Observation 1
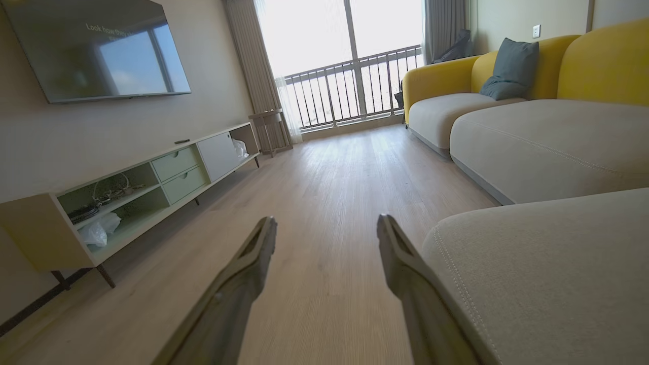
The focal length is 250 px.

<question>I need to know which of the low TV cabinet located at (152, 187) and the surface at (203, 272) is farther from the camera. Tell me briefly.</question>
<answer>The low TV cabinet located at (152, 187).</answer>
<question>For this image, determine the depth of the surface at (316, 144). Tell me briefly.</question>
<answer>Roughly 307 centimeters from the viewpoint.</answer>
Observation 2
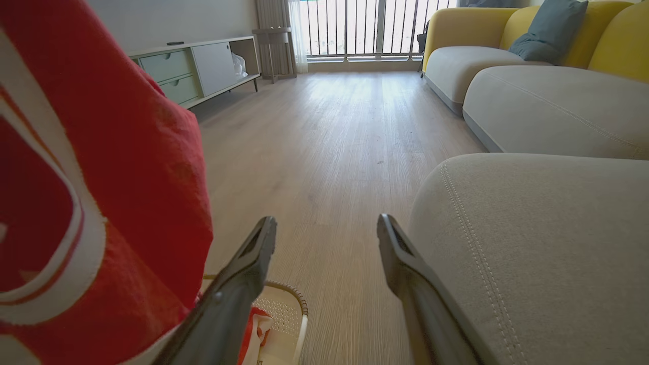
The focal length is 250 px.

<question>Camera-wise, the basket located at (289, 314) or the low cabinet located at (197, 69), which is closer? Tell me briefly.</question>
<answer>The basket is in front.</answer>
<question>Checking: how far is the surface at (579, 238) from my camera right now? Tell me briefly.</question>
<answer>Looks like 25 centimeters.</answer>
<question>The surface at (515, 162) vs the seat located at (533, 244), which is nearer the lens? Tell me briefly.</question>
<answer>It looks like the seat located at (533, 244) is nearer.</answer>
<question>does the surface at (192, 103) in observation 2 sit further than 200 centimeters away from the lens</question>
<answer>no</answer>
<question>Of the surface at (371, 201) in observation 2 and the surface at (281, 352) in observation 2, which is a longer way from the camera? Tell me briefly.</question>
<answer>The surface at (371, 201) in observation 2 sits farther back.</answer>
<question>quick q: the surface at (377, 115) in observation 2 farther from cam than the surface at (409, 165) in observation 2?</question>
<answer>yes</answer>
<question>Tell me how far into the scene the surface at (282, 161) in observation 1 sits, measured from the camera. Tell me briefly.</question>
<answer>Its depth is about 259 centimeters.</answer>
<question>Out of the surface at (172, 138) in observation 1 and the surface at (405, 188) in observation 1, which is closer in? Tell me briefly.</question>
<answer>The surface at (405, 188) in observation 1 sits closer.</answer>
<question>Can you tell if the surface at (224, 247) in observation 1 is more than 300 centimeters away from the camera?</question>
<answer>no</answer>
